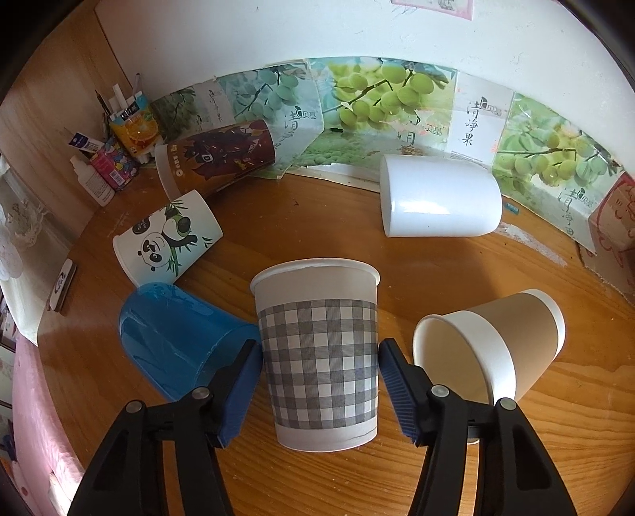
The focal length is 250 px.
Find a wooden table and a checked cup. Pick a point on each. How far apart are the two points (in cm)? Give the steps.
Wooden table: at (396, 476), depth ≈ 11.2 cm
Checked cup: at (317, 348), depth ≈ 9.7 cm
Gap in the image plane ≈ 10.7 cm
Depth gap = 11.2 − 9.7 = 1.5 cm
Straight-line distance = √(gap in the image plane² + depth gap²) = √(10.7² + 1.5²) = 10.8 cm
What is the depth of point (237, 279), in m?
0.192
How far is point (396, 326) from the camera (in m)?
0.156
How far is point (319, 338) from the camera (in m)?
0.098
